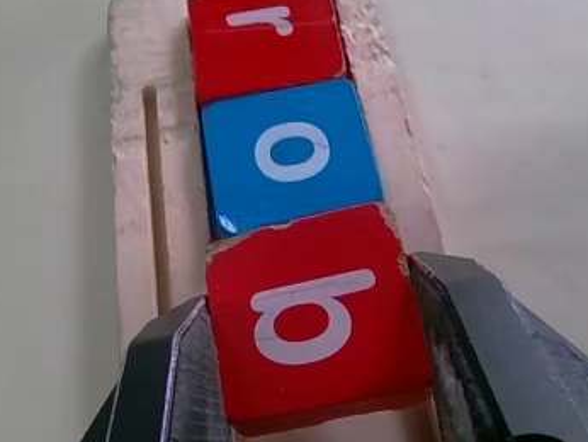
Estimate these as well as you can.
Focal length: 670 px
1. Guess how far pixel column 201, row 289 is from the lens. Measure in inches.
That's 4.7 inches.
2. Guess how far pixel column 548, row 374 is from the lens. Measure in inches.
That's 2.6 inches.
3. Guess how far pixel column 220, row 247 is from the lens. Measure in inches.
That's 4.1 inches.
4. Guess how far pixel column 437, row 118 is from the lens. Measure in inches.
That's 5.8 inches.
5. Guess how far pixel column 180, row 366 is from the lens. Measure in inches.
That's 3.1 inches.
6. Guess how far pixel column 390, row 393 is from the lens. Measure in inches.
That's 3.6 inches.
